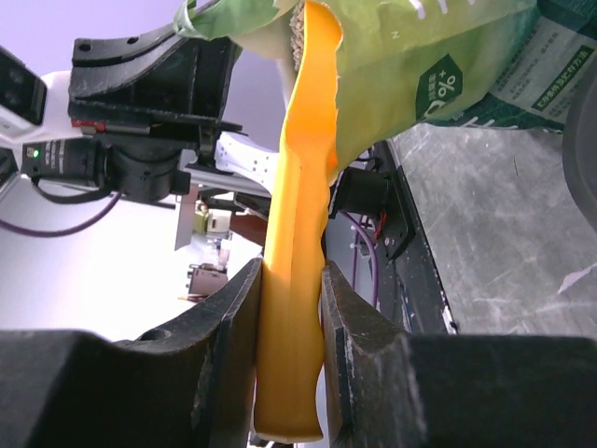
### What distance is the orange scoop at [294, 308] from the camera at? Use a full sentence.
From the viewpoint of this photo, the orange scoop at [294, 308] is 12.0 cm away.

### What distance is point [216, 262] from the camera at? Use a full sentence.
From the viewpoint of this photo, point [216, 262] is 292.7 cm away.

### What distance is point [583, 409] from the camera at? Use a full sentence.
From the viewpoint of this photo, point [583, 409] is 2.9 cm away.

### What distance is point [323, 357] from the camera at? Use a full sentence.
From the viewpoint of this photo, point [323, 357] is 11.6 cm away.

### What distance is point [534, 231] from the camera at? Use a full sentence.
From the viewpoint of this photo, point [534, 231] is 26.5 cm away.

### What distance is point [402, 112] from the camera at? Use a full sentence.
From the viewpoint of this photo, point [402, 112] is 18.0 cm away.

